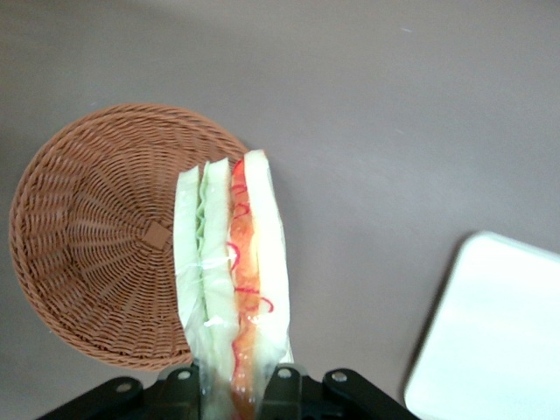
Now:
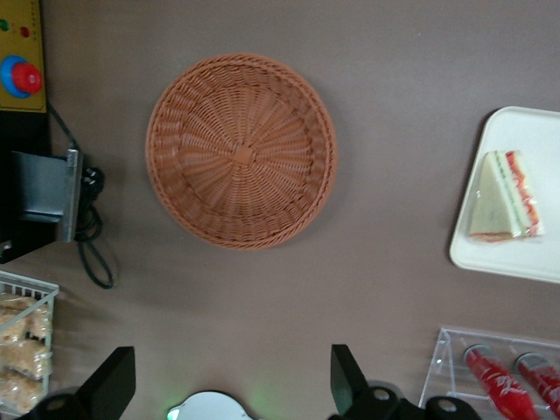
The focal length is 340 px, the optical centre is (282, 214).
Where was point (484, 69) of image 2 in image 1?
[464, 184]
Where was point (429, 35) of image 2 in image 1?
[409, 134]
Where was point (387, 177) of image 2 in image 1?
[340, 291]
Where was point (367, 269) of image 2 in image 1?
hidden
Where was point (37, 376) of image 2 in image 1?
out of view
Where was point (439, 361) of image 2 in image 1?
out of view
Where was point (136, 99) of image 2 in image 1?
[22, 133]
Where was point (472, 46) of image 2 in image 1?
[454, 157]
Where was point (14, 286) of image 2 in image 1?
out of view
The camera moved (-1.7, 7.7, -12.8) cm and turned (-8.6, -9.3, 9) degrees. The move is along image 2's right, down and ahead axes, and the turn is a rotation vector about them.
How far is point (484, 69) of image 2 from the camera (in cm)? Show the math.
Match in image 1: (464, 184)
Lens distortion: small
Corrected for the turn = (464, 184) rotated by (8.6, 9.3, -9) degrees = (538, 88)
Shift in x = 538 - 484 = 54 px
Pixels from centre = 538 - 282 = 256 px
Depth = (focal length * move right - pixels from centre * move ahead) / shift = (340 * (-1.7) - 256 * (-12.8)) / 54 = (-578 - (-3276.8)) / 54 = 2698.8 / 54 = 50.0 cm
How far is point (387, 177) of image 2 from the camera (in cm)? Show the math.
Match in image 1: (340, 291)
Lens distortion: small
Corrected for the turn = (340, 291) rotated by (8.6, 9.3, -9) degrees = (405, 226)
Shift in y = 226 - 177 = 49 px
Pixels from centre = 226 - 214 = 12 px
Depth = (focal length * move down - pixels from centre * move ahead) / shift = (340 * 7.7 - 12 * (-12.8)) / 49 = (2618 - (-153.6)) / 49 = 2771.6 / 49 = 56.6 cm
